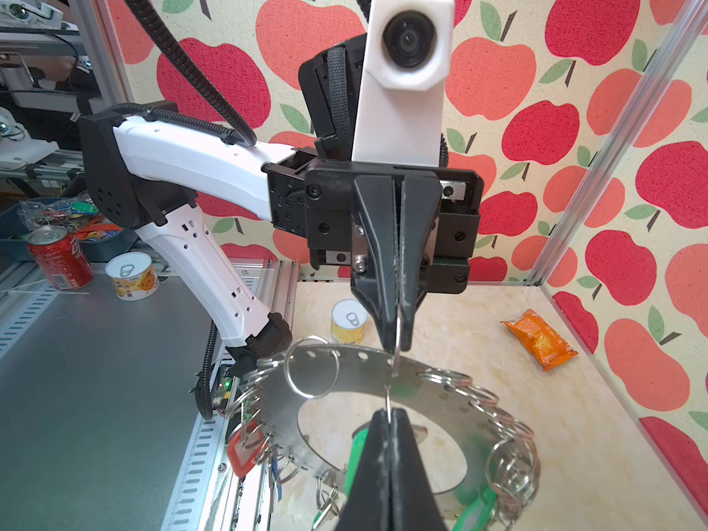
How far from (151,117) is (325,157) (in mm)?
206

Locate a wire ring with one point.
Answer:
(387, 402)

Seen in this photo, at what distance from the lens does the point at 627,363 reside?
24.69 inches

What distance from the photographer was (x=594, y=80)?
56.6cm

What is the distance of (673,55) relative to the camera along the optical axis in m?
0.518

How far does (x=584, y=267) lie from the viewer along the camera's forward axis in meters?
0.744

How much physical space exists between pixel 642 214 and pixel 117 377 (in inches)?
42.47

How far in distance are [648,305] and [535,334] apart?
0.773 feet

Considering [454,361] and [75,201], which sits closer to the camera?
[454,361]

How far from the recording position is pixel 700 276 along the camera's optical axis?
494 mm

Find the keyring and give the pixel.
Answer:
(362,374)

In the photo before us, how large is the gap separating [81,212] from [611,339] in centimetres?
129.9

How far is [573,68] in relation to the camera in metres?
0.552

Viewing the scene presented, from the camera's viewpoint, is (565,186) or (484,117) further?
(565,186)

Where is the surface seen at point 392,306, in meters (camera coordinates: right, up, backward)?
(0.015, -0.014, -0.113)

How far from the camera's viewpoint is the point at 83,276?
70.2cm

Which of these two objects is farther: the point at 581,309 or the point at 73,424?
the point at 581,309

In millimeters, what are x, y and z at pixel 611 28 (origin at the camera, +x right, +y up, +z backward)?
(494, 426, -510)

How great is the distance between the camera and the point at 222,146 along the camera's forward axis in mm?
298
